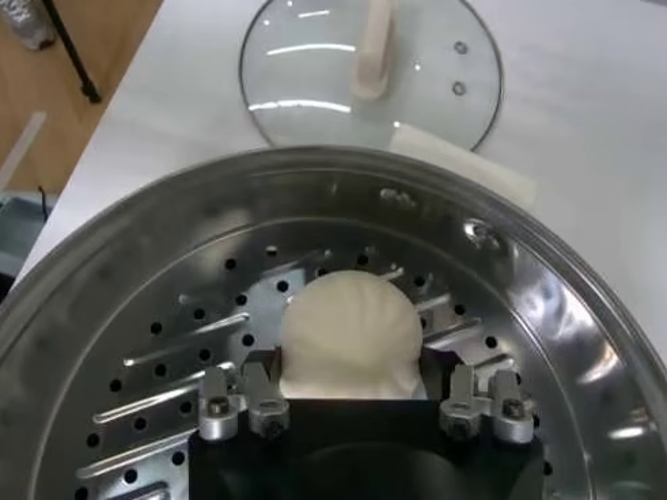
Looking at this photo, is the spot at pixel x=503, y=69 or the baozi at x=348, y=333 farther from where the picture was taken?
the spot at pixel x=503, y=69
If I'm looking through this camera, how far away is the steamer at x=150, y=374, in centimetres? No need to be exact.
about 24 centimetres
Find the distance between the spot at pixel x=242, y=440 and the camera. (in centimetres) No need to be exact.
about 14 centimetres
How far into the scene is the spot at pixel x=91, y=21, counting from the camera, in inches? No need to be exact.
about 57 inches
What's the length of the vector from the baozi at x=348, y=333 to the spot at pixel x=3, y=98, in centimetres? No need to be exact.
about 159 centimetres
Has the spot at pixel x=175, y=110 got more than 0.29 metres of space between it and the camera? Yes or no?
yes
